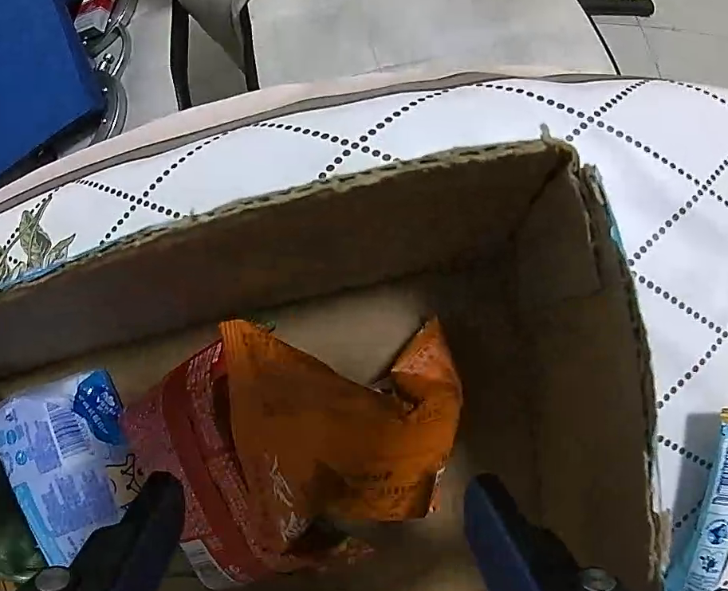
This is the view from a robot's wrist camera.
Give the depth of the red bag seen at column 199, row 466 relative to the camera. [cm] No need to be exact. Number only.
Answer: 16
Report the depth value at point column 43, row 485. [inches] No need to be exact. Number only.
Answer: 6
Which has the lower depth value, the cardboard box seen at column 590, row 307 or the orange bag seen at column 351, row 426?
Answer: cardboard box
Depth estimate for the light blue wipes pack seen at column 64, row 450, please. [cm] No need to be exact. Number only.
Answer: 17
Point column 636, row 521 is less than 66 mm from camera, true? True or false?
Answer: False
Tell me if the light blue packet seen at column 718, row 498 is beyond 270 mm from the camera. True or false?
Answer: False
